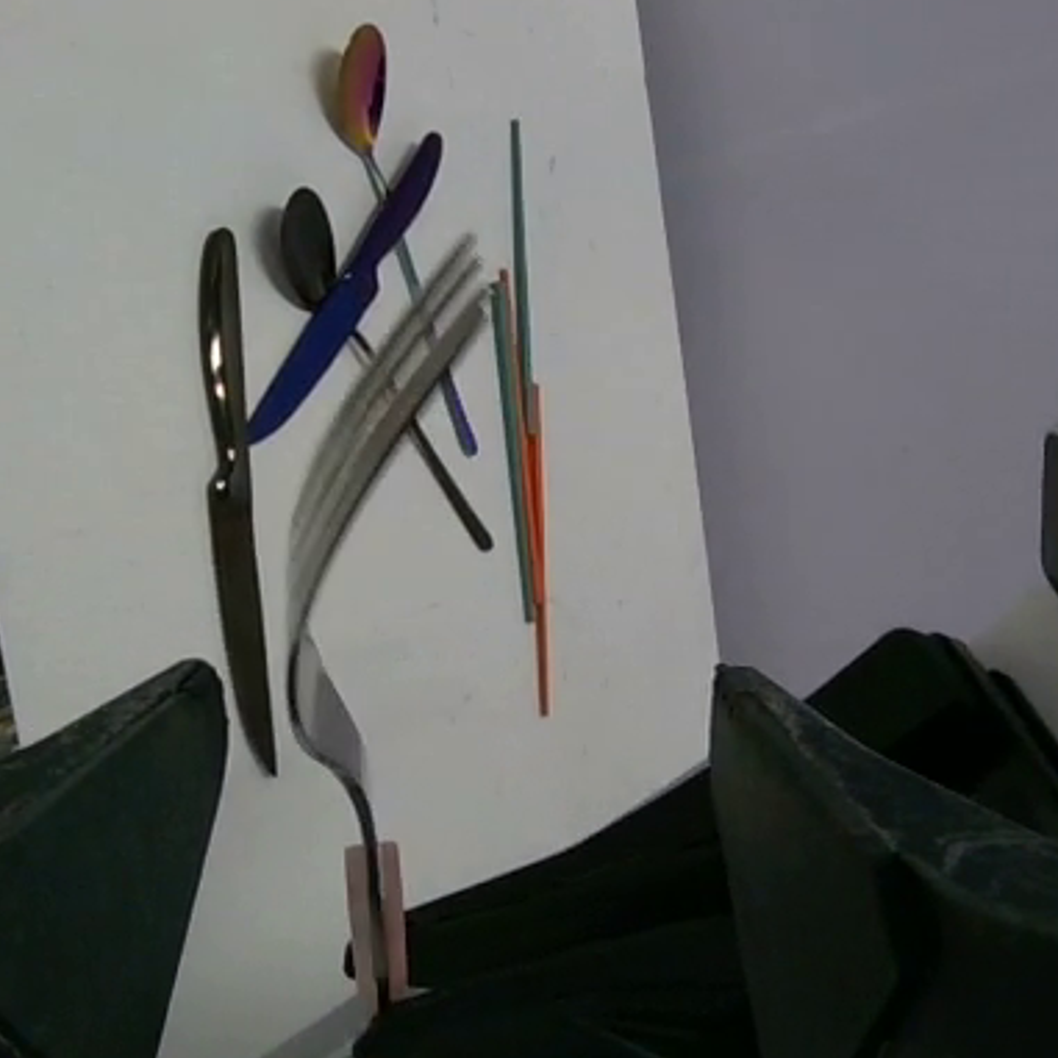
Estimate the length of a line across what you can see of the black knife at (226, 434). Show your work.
Real size ≈ 20.1 cm
Opposite edges: (211, 235), (251, 747)
Size in the image = √((251 - 211)² + (747 - 235)²) = 514 px
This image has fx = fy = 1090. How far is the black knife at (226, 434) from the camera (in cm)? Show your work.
Depth = focal length × real size / size in the image = 1090 × 20.1 / 514 = 42.6 cm
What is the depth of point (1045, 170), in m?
0.731
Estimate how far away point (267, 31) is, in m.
0.466
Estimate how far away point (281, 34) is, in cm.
47.3
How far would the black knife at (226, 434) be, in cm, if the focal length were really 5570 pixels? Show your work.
Depth = focal length × real size / size in the image = 5570 × 20.1 / 514 = 217.8 cm
